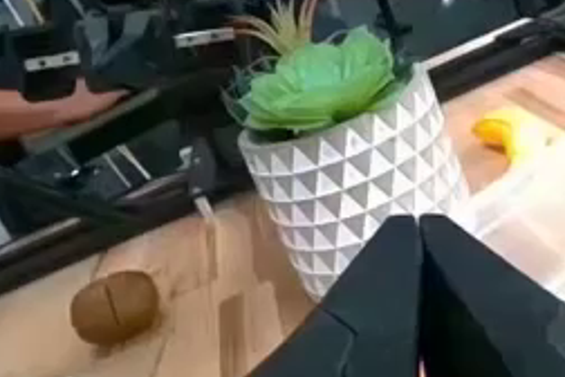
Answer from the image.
Estimate the camera's range to the brown ball.
[A] 112.7 cm
[B] 11.9 cm
[C] 25.2 cm
[D] 53.3 cm
D

What would you say the width of the brown ball is?
[A] 6.3 cm
[B] 4.3 cm
A

